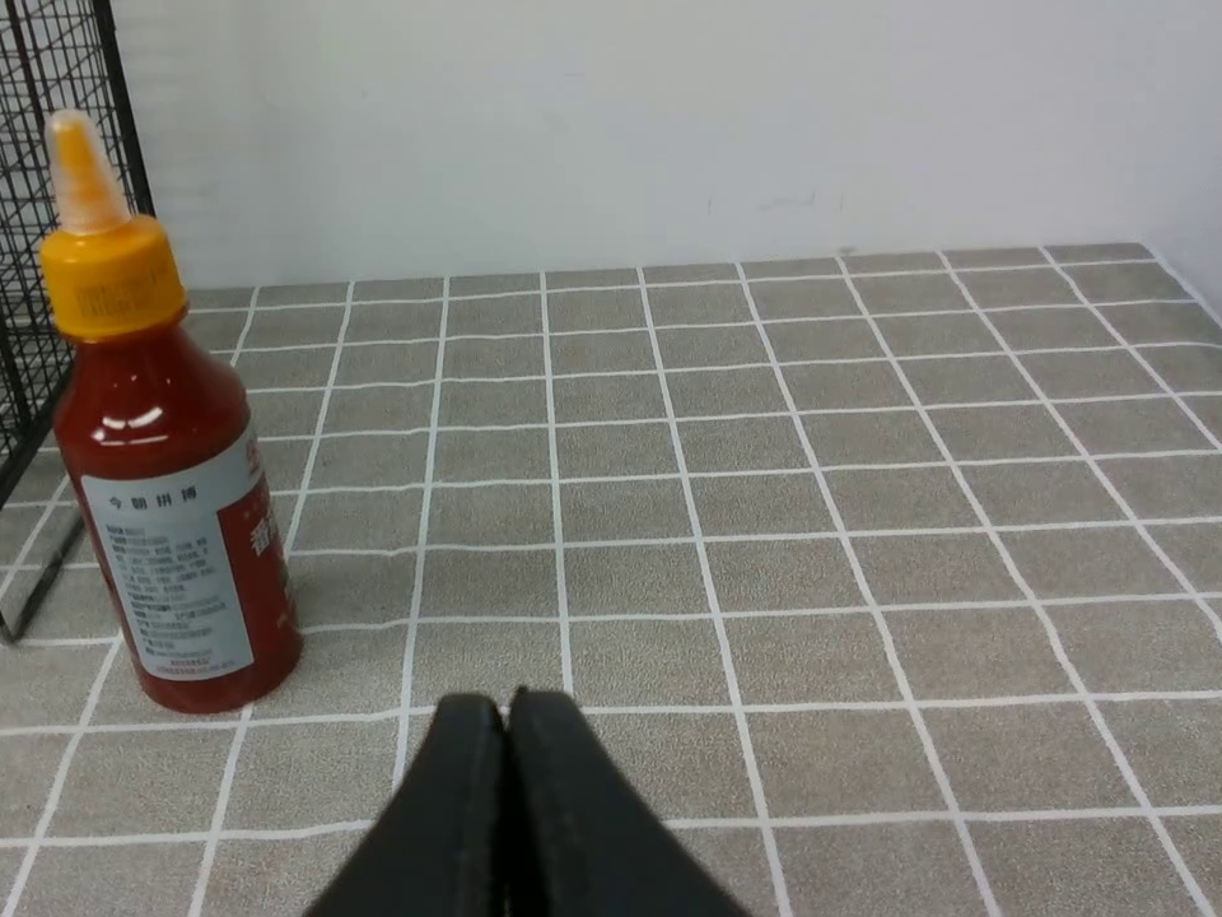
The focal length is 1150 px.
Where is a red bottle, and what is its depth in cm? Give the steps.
Pixel: (152, 422)
Opposite edges: (51, 117), (246, 702)
Size in pixels = sqrt((246 - 51)^2 + (702 - 117)^2) = 617 px
Real size ≈ 17.5 cm
Depth = focal length * real size / size in pixels = 1150 * 17.5 / 617 = 32.6 cm
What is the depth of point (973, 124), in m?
0.54
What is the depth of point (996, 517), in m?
0.40
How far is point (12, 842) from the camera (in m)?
0.32
